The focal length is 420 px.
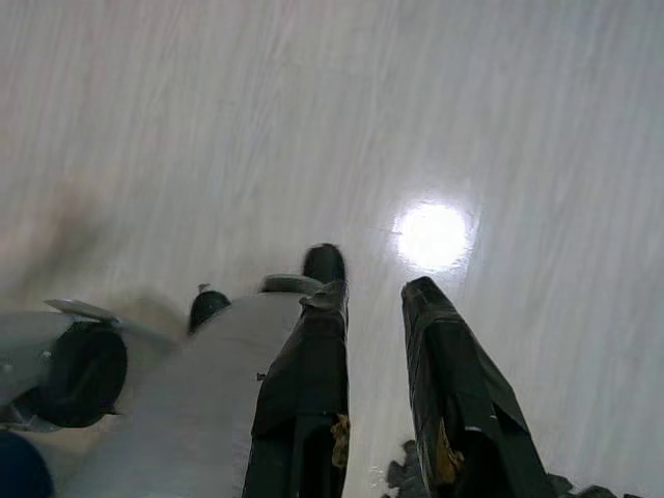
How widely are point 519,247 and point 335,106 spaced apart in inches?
13.81

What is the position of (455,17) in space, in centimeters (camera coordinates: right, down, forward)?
(19.0, -35.3, 64.9)

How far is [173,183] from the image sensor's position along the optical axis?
666 mm

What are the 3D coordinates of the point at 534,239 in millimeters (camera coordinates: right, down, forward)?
(300, -9, 626)

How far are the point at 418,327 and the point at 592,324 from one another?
65.4 cm

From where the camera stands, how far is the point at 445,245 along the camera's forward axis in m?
0.638

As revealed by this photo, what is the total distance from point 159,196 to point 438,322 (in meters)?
0.664

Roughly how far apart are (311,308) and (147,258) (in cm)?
64.9

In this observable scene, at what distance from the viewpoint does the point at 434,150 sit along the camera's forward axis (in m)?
0.643

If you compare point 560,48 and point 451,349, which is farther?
point 560,48

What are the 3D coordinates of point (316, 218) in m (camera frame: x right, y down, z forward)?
(-0.025, -0.041, 0.649)

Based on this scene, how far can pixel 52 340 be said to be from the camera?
1.073 feet

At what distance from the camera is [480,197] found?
63.7cm

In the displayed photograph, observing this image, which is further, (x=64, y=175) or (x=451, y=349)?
(x=64, y=175)

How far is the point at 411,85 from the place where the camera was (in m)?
0.648

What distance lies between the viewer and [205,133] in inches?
26.22

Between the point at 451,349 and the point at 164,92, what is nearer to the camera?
the point at 451,349

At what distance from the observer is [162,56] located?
0.677 meters

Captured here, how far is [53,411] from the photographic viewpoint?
331mm

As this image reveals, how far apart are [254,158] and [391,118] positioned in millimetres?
220

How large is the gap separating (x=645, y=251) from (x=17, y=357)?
0.766m
